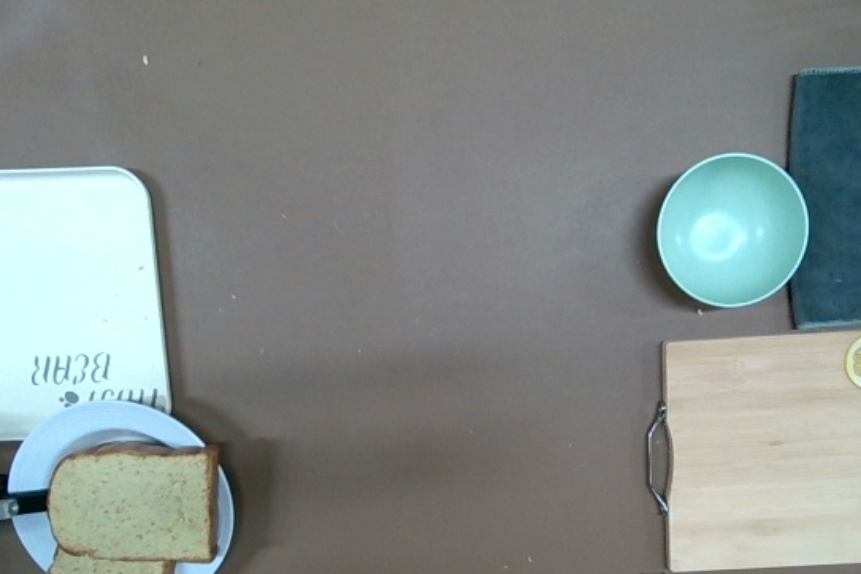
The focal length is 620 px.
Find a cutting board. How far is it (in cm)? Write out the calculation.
Pixel: (790, 455)
Opposite edges: (827, 331), (839, 563)
Size in pixels = √((839 − 827)² + (563 − 331)²) = 232 px
Actual size ≈ 23.7 cm
Depth = focal length × actual size ÷ size in pixels = 620 × 23.7 ÷ 232 = 63.3 cm
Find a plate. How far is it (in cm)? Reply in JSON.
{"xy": [89, 424], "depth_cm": 59.6}
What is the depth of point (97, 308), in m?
0.607
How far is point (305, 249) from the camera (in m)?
0.598
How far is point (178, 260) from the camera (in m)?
0.602
